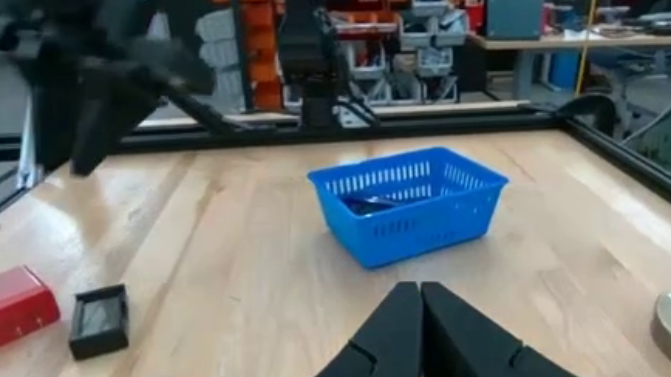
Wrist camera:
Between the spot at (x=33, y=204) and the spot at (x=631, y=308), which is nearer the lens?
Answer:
the spot at (x=631, y=308)
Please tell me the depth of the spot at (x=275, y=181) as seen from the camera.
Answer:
roughly 609 mm
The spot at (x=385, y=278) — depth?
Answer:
roughly 403 mm
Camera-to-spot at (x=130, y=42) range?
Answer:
roughly 349 mm
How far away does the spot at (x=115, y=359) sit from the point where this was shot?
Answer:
roughly 335 mm
